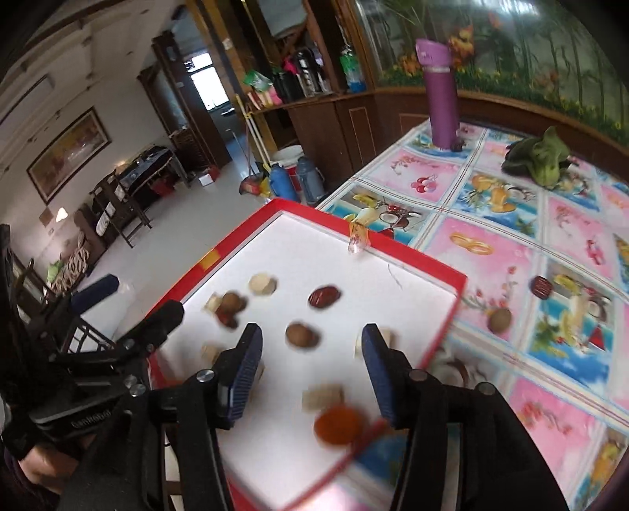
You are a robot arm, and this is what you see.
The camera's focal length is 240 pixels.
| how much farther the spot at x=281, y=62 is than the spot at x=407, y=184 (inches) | 43.9 |
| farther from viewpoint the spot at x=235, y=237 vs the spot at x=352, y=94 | spot at x=352, y=94 |
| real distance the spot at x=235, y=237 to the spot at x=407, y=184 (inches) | 10.4 |
